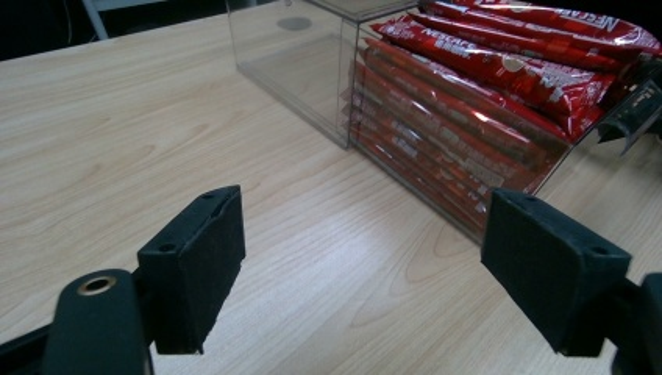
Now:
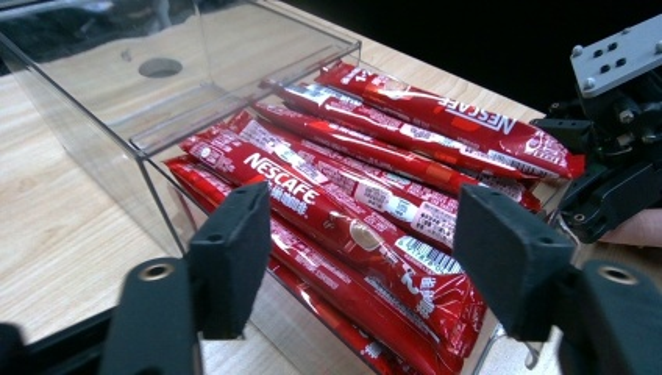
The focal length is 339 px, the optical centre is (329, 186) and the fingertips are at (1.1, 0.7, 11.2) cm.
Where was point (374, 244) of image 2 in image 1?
[520, 66]
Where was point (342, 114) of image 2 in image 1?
[480, 18]
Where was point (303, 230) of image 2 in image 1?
[463, 70]
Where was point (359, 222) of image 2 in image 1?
[509, 56]
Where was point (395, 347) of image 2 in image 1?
[530, 120]
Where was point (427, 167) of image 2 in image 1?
[547, 46]
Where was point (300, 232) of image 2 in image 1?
[461, 72]
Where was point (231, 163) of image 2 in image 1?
[412, 33]
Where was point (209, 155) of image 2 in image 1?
[394, 30]
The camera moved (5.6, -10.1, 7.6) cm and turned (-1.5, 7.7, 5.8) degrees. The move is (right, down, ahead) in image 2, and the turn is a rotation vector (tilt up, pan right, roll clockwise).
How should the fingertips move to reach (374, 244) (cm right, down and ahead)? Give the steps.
In image 1: (520, 66)
Lens distortion: small
Without the rotation = (520, 66) rotated by (1.5, -7.7, -5.8) degrees = (453, 48)
Disparity in y = 48 - 244 = -196 px
Pixels from centre = 48 - 186 = -138 px
Depth = (focal length · move down - pixels from centre · move ahead) / disparity = (339 · (-10.1) - (-138) · 7.6) / (-196) = (-3423.9 - (-1048.8)) / (-196) = -2375.1 / (-196) = 12.1 cm
Right of the camera = (x - centre x) · depth / focal length = (374 - 329) · 12.1 / 339 = 1.6 cm
Down from the camera = (y - centre y) · depth / focal length = (244 - 186) · 12.1 / 339 = 2.1 cm
From the fingertips = (right, down, depth) - fingertips = (1.6, 2.1, 12.1) - (1.1, 0.7, 11.2) = (0.5, 1.4, 0.9) cm
If I closed now, would that point be between the fingertips? maybe
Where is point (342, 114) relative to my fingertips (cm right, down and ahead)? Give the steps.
In image 1: (480, 18)
Lens distortion: small
Without the rotation = (480, 18) rotated by (1.5, -7.7, -5.8) degrees = (413, 3)
Disparity in y = 3 - 114 = -111 px
Pixels from centre = 3 - 186 = -183 px
Depth = (focal length · move down - pixels from centre · move ahead) / disparity = (339 · (-10.1) - (-183) · 7.6) / (-111) = (-3423.9 - (-1390.8)) / (-111) = -2033.1 / (-111) = 18.3 cm
Right of the camera = (x - centre x) · depth / focal length = (342 - 329) · 18.3 / 339 = 0.7 cm
Down from the camera = (y - centre y) · depth / focal length = (114 - 186) · 18.3 / 339 = -3.9 cm
From the fingertips = (right, down, depth) - fingertips = (0.7, -3.9, 18.3) - (1.1, 0.7, 11.2) = (-0.4, -4.6, 7.1) cm
If I closed now, would that point be between the fingertips? no
